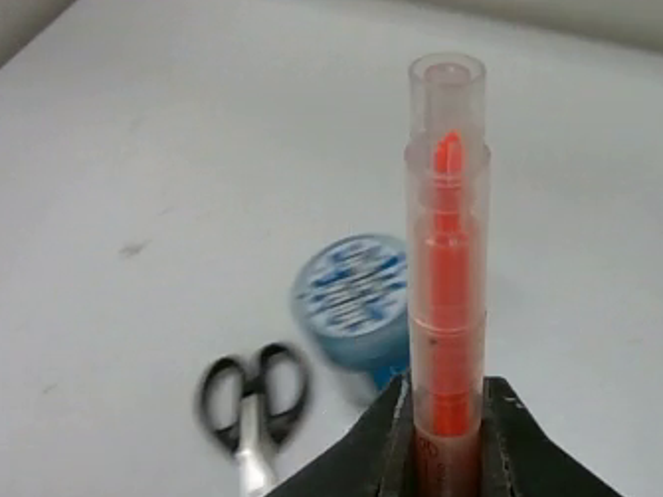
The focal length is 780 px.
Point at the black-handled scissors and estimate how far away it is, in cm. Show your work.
Position in the image: (258, 430)
Edges: (215, 441), (309, 390)
Apparent span = sqrt((309 - 215)**2 + (441 - 390)**2) = 107 px
Real span ~ 5.7 cm
Depth = focal length * real span / apparent span = 780 * 5.7 / 107 = 41.6 cm
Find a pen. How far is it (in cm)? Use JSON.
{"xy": [446, 258], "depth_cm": 9.9}
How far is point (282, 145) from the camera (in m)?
0.556
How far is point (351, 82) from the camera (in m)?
0.582
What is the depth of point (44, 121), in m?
0.633
